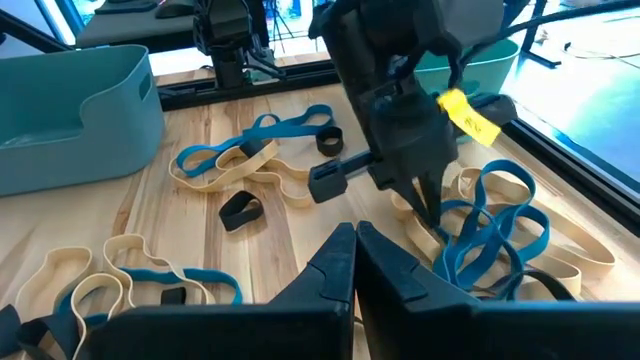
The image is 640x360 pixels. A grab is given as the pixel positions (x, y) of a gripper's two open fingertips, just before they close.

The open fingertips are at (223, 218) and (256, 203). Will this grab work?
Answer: No

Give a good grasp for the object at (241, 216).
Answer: [[226, 197], [253, 228]]

